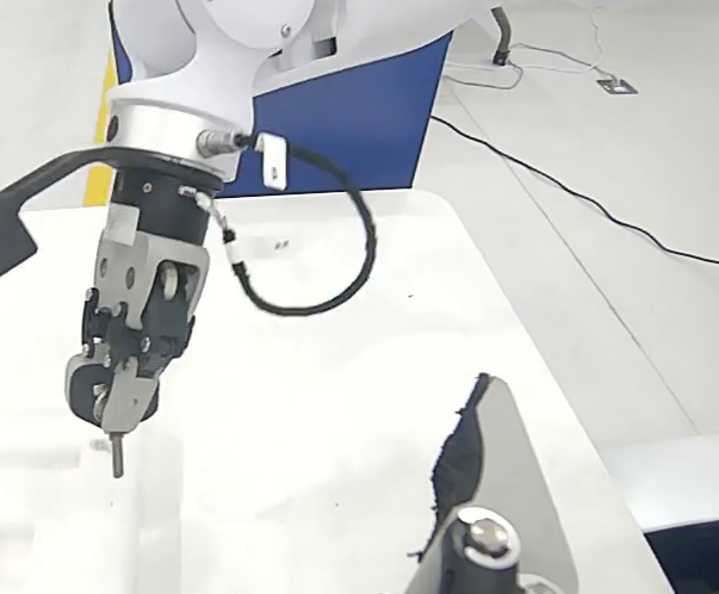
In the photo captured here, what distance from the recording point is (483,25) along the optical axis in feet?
10.121

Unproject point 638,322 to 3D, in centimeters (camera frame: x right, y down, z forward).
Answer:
(69.1, 7.1, 168.8)

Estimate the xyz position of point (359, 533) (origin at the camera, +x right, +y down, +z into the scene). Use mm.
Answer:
(3, 183, 447)

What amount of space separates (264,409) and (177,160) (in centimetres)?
29.2

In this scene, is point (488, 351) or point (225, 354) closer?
point (225, 354)

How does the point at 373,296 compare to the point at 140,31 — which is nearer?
the point at 140,31

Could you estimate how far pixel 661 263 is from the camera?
1.892m

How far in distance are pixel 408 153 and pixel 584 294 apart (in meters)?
1.046

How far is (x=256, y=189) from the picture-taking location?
31.97 inches

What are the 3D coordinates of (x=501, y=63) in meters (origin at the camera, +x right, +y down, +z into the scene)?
(0.580, -0.986, 2.773)

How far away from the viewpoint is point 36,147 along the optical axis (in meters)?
1.878

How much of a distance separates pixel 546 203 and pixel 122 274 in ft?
6.240

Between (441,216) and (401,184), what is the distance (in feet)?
0.414

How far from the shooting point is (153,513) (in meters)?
0.420

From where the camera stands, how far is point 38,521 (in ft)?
1.203

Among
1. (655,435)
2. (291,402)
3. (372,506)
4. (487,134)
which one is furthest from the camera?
(487,134)

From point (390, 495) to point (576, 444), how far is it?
0.582ft

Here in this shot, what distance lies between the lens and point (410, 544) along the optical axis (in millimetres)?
449

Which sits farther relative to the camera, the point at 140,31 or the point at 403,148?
the point at 403,148

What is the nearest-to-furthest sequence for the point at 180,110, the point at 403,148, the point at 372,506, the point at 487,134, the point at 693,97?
the point at 180,110, the point at 372,506, the point at 403,148, the point at 487,134, the point at 693,97

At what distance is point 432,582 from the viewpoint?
0.085 metres

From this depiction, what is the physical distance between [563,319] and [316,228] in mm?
1091

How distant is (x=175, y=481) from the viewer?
1.463ft
